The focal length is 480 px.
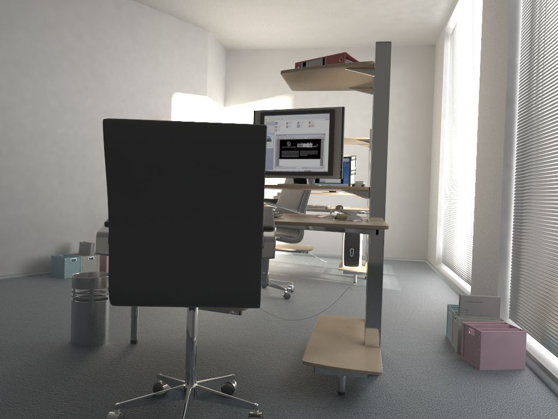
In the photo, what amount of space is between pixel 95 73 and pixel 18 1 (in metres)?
0.94

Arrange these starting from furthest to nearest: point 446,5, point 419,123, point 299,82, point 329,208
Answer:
point 419,123, point 446,5, point 329,208, point 299,82

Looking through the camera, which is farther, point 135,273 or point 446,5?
point 446,5

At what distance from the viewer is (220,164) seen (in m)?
1.48

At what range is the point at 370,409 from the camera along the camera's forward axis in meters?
1.91

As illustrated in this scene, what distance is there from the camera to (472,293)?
390cm

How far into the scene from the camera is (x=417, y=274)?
552 cm

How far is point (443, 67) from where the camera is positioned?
589 centimetres

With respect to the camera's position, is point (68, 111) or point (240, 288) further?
point (68, 111)

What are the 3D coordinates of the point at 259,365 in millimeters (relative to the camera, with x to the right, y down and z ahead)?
(-95, 764, 2374)

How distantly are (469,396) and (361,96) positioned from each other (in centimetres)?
537

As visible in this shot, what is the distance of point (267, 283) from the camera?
1.80 metres

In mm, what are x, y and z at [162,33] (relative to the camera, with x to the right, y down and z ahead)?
(-1396, -2108, 5797)

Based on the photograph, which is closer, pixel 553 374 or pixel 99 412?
pixel 99 412

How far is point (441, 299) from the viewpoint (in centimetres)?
413

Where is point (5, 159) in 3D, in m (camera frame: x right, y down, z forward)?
(-2.51, -0.46, 4.43)

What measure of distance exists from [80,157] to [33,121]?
572mm

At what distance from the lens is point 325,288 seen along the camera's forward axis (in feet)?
14.6

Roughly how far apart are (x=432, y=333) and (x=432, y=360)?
538 millimetres

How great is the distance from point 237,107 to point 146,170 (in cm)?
587

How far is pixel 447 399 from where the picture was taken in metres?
2.04

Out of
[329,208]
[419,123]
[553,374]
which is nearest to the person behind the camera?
[553,374]

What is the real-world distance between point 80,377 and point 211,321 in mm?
1110
